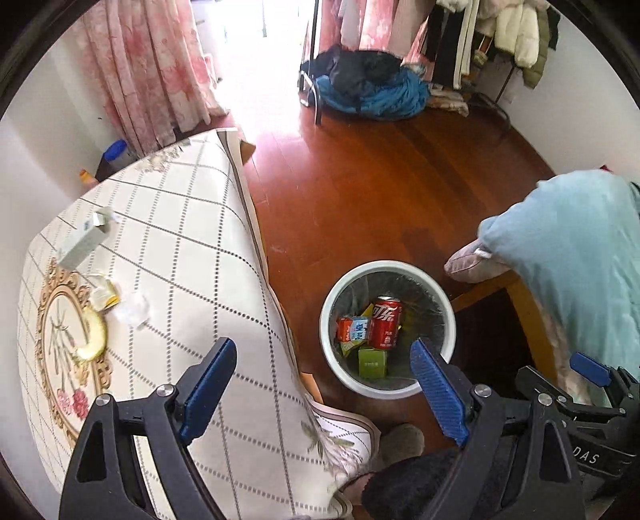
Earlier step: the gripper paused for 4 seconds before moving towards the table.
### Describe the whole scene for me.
A room with a reddish-brown floor has a table on the left covered by a patterned cloth, with a small box, a yellow banana-like item and some clear plastic on it. A lined bin holding a can and some packaging stands on the floor, with a bed or seat with light blue fabric to the right. Clothes and pink floral curtains are at the back, and two black grippers with blue pads reach in from the bottom.

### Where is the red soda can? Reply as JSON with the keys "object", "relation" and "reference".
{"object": "red soda can", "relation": "in", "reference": "trash bin"}

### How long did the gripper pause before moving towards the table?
4 seconds

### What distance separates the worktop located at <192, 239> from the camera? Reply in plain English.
Somewhere near 26.3 cm.

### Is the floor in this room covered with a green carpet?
No, the floor is bare and reddish-brown.

